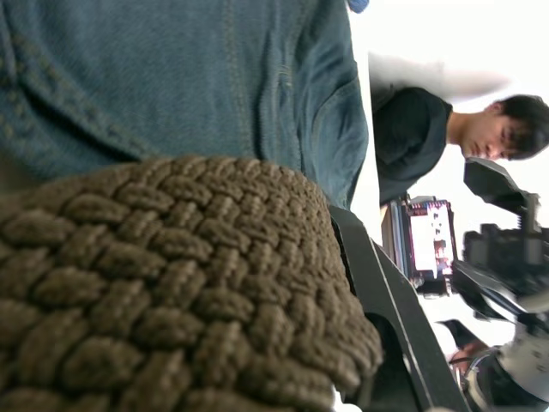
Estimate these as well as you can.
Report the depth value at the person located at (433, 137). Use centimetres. Its depth is about 95.7 cm.
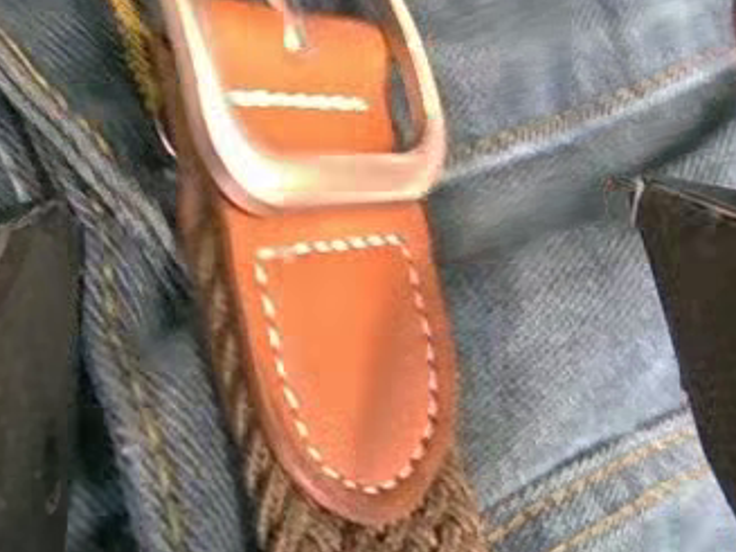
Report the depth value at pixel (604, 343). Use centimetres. Its depth is about 12.5 cm.
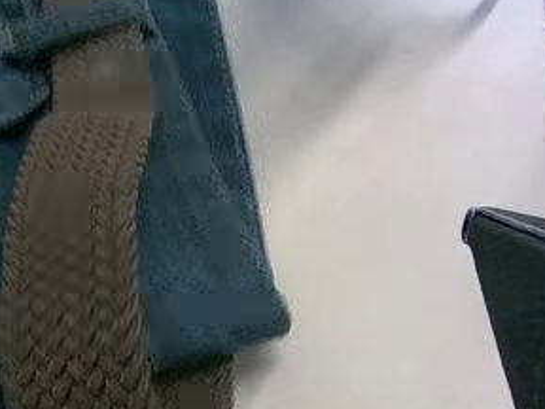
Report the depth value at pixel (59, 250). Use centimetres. Its depth is about 15.4 cm.
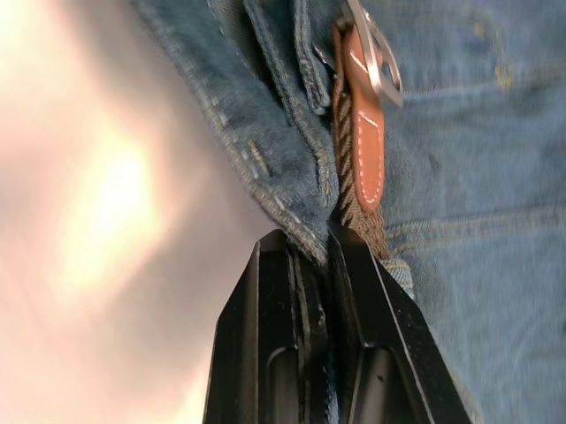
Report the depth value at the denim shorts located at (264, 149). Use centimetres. Its depth is about 8.3 cm.
